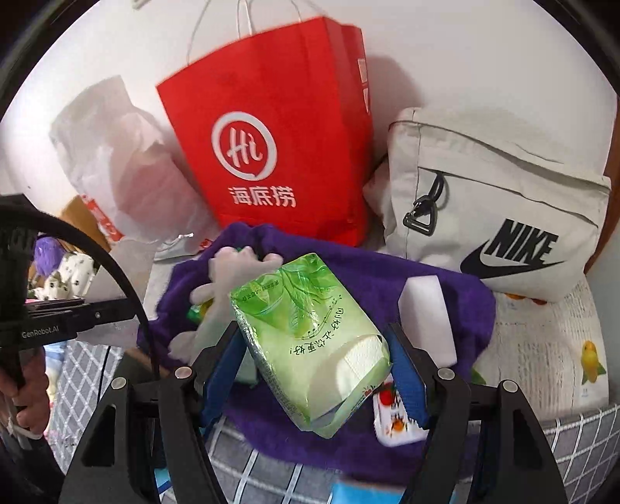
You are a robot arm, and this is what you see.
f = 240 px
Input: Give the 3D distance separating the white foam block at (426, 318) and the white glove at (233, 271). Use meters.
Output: 0.177 meters.
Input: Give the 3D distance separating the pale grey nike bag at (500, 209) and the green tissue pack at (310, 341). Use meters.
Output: 0.213 meters.
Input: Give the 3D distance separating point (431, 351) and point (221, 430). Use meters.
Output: 0.207 meters.
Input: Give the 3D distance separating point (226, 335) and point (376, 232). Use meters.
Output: 0.257 meters.
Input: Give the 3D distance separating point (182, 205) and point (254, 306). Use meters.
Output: 0.301 meters.
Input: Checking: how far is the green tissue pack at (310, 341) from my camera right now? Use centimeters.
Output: 10.0 centimeters.
